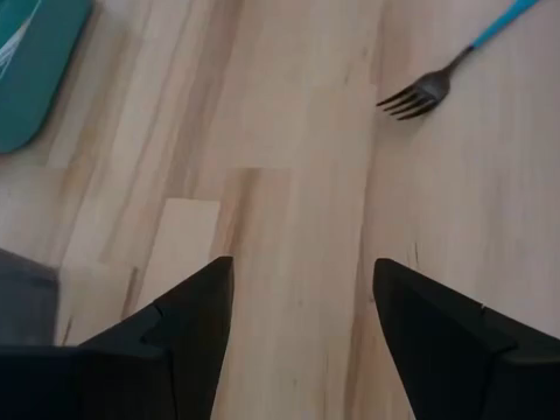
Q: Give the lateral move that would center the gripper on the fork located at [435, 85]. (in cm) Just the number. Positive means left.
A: -9.0
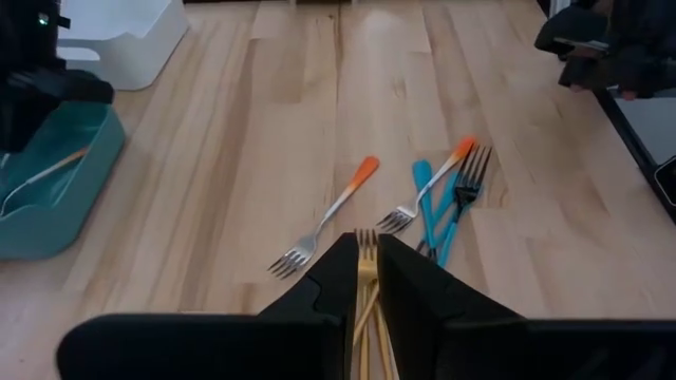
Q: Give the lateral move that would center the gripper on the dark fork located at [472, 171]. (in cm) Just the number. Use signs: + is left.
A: -13.4
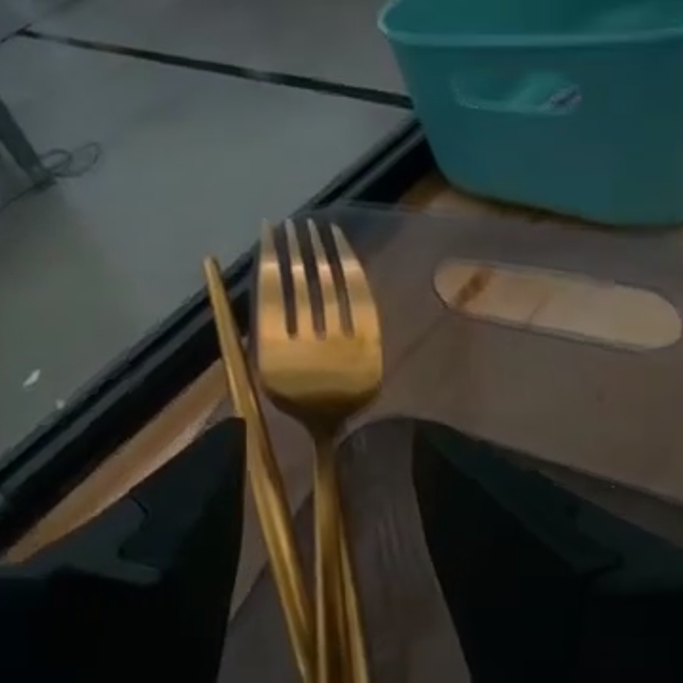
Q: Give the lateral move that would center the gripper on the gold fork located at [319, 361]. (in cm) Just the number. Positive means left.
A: 0.3
